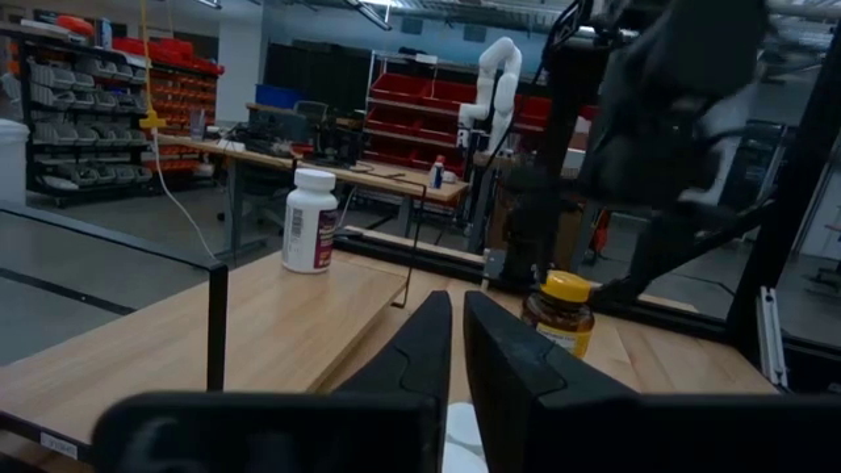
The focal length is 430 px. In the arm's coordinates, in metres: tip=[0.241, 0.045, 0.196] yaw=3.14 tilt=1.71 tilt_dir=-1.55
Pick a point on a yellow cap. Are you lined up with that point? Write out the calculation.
Yellow cap: pixel (568, 287)
Going straight down, the gripper lands: below the image
Gap right in the image ≈ 0.142 m
Gap up in the image ≈ 0.284 m
Image right, in the arm's axes = (cos(yaw), sin(yaw)) = (cos(3.14), sin(3.14)) = (-1.000, 0.002)
Image up, in the arm's axes = (-sin(yaw), cos(yaw)) = (-0.002, -1.000)
Move = gap right · image right + gap up · image up = 0.142 · (-1.000, 0.002) + 0.284 · (-0.002, -1.000) = (-0.143, -0.284) m
New position = tip + move = (0.241, 0.045) + (-0.143, -0.284) = (0.098, -0.239) m
Length of the move = √((-0.143)² + (-0.284)²) = 0.318 m
Lined up (within 0.02 m)? 0.318 ≥ 0.02, so no
